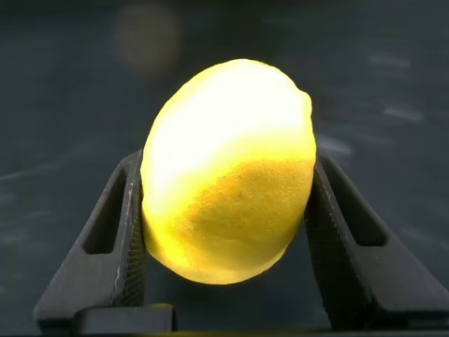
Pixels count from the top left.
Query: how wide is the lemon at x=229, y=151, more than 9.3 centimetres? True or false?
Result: false
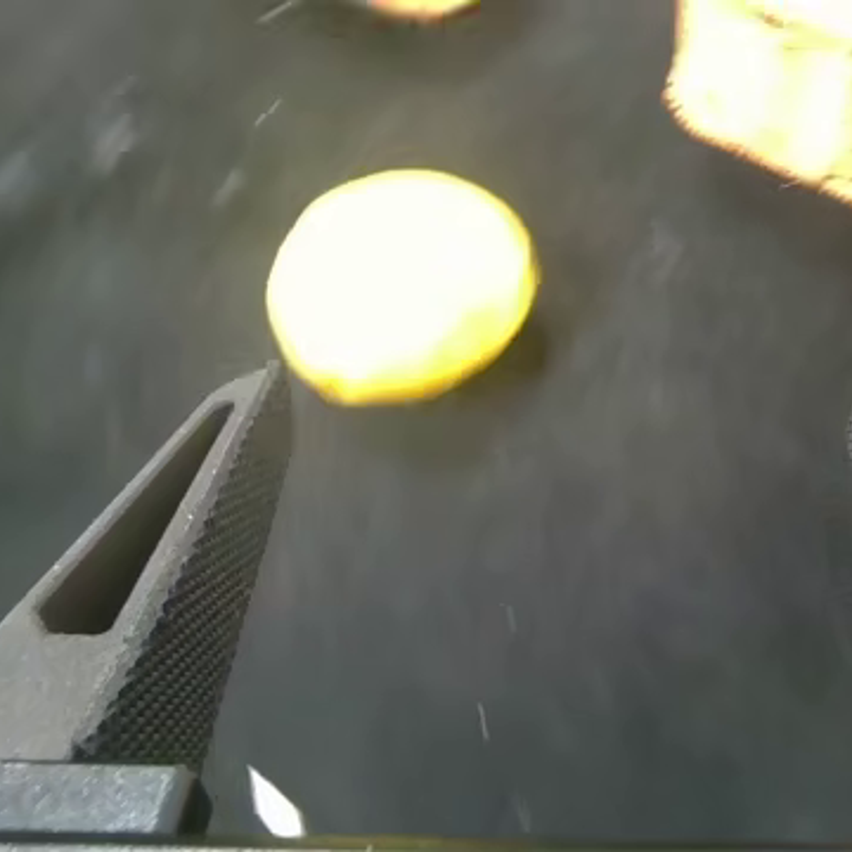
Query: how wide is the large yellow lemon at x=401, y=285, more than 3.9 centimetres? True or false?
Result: true
